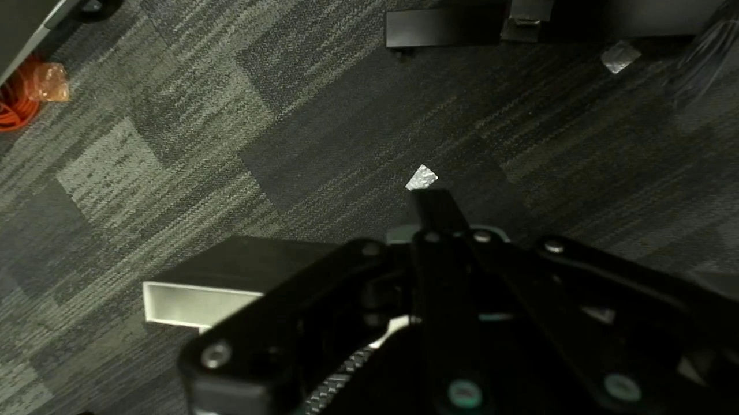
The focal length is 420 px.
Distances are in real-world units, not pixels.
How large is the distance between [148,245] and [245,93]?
1.675 ft

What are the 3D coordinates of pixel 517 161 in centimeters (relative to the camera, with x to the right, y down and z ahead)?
(30.2, -8.7, 88.8)

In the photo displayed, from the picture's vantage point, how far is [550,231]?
2.947ft

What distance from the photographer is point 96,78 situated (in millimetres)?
1072

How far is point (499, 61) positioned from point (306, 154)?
1.529 ft

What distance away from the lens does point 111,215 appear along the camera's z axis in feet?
3.78

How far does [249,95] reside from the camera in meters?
0.99

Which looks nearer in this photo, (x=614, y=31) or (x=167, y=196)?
(x=614, y=31)

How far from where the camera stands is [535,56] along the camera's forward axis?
843mm

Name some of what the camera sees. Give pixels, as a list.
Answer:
- rectangular tube (197, 306)

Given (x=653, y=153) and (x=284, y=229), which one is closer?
(x=653, y=153)

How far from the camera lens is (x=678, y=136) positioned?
0.82 meters

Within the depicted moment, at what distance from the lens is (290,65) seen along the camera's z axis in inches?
37.64

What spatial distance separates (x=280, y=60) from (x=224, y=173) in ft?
1.01

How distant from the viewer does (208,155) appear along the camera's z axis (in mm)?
1047

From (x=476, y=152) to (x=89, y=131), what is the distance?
0.99m

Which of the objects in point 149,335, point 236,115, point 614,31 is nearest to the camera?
point 614,31

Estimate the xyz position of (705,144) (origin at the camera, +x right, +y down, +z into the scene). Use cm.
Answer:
(63.8, -11.3, 81.0)
